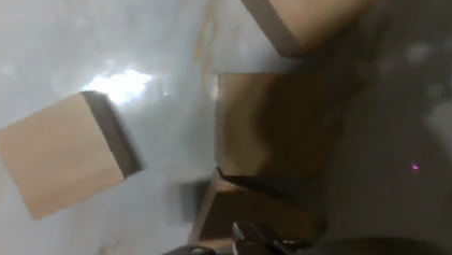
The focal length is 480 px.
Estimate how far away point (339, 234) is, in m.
0.345
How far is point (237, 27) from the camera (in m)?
0.337
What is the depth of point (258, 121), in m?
0.282
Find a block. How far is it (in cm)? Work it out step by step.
Position in the image: (68, 155)
Edges: (45, 108), (87, 197)
Apparent size = sqrt((87 - 45)^2 + (197 - 108)^2) = 98 px
Real size: about 5.8 cm
Distance from the camera = focal length * real size / apparent size = 480 * 5.8 / 98 = 28.4 cm
